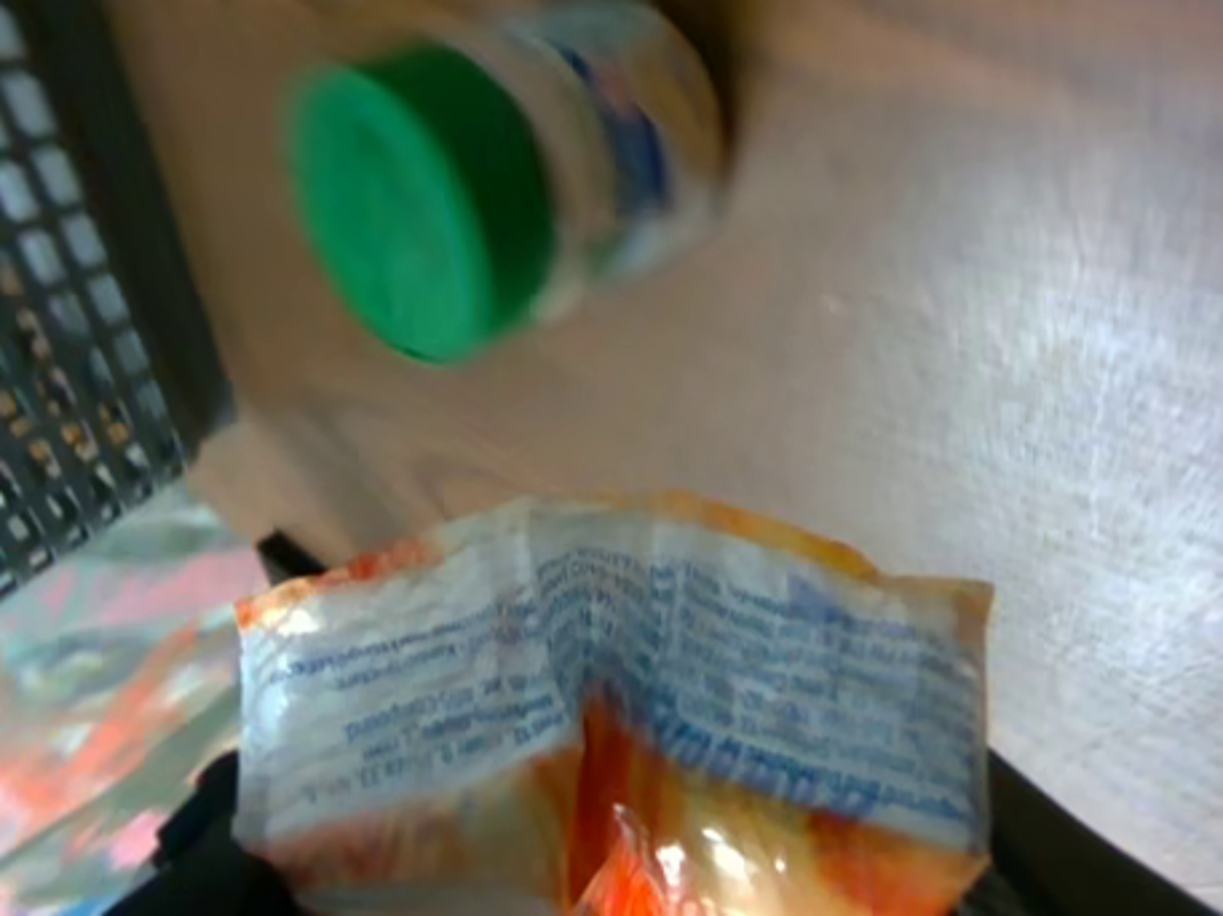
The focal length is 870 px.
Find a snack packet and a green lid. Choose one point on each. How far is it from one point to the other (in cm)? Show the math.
Snack packet: at (611, 705), depth: about 6.8 cm
Green lid: at (416, 164), depth: about 16.7 cm
Difference across the image: about 8.2 cm
Depth difference = 16.7 - 6.8 = 9.9 cm
Total distance = sqrt(difference across the image^2 + depth difference^2) = sqrt(8.2^2 + 9.9^2) = 12.9 cm
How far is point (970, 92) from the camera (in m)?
0.171
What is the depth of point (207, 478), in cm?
74.6
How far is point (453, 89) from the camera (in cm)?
16.4
